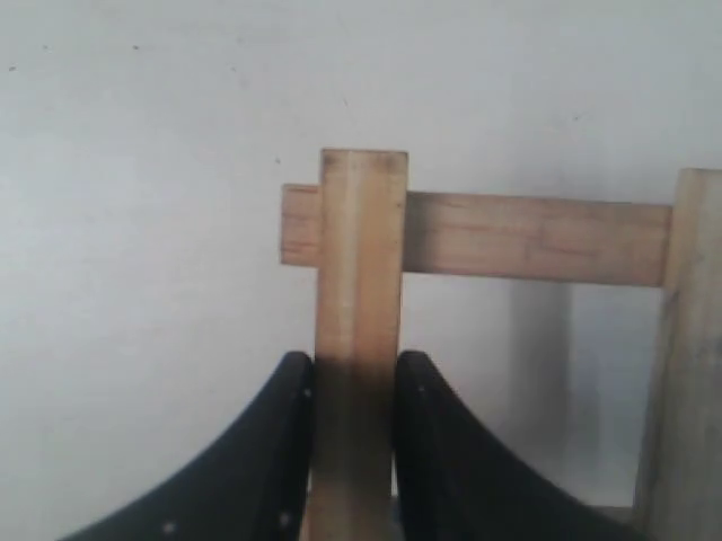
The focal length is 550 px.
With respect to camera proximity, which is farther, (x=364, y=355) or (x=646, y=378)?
(x=646, y=378)

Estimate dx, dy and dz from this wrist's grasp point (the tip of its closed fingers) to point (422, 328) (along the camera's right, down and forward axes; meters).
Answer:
(0.023, -0.003, 0.076)

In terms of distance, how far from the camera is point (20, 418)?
0.207 meters

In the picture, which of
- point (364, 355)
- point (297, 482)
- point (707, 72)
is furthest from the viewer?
point (707, 72)

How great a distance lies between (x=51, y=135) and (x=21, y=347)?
78mm

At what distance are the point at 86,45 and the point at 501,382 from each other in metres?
0.191

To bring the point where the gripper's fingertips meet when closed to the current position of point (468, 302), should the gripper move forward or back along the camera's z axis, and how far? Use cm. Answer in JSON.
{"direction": "forward", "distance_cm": 7.4}

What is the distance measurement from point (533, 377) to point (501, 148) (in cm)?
8.0

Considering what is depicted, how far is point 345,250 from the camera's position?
0.337 feet

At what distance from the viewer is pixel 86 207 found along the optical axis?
0.668 feet

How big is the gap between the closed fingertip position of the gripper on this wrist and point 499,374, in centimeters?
9.0

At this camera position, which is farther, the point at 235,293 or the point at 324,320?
the point at 235,293

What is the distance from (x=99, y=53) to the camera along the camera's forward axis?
0.202 meters

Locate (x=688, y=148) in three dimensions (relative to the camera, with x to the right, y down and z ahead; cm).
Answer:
(10.9, -3.3, 18.7)

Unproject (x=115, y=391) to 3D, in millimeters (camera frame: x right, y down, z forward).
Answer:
(-89, 52, 204)

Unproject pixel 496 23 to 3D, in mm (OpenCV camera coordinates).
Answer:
(47, -76, 190)

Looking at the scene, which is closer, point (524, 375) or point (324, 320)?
point (324, 320)

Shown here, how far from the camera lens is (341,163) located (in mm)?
102

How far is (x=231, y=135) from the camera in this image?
19.9 cm

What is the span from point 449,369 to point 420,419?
0.371 feet

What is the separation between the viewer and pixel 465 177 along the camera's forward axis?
19.3 centimetres

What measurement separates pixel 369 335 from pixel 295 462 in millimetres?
32

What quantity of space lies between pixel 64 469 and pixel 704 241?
0.217m

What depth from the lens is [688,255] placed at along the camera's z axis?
0.104 meters

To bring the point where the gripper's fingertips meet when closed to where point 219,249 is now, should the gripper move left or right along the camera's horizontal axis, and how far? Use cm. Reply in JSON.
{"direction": "left", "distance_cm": 5.0}

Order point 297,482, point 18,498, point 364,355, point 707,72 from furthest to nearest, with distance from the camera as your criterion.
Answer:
point 18,498, point 707,72, point 364,355, point 297,482

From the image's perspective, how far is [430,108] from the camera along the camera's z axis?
19.3cm
